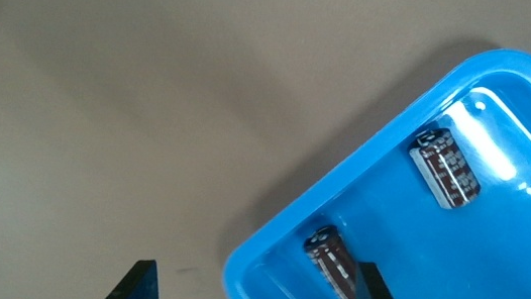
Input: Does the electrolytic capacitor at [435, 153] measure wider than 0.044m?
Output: No
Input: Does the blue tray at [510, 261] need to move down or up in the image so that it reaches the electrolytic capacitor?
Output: up
